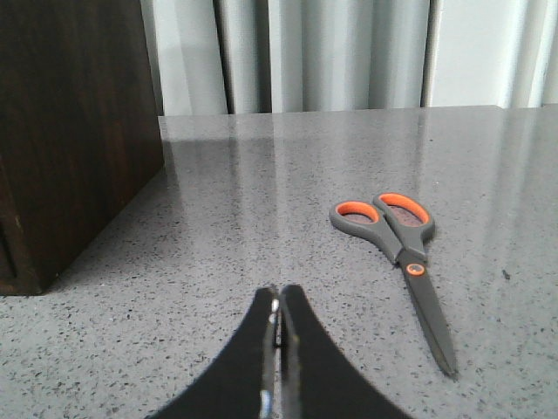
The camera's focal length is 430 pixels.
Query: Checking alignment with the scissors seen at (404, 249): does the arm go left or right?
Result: right
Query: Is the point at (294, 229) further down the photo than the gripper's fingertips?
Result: no
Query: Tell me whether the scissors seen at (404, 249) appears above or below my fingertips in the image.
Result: above
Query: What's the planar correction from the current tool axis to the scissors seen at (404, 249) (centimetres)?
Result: right: 8.6; down: 6.5
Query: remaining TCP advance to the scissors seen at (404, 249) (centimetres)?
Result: 16.6
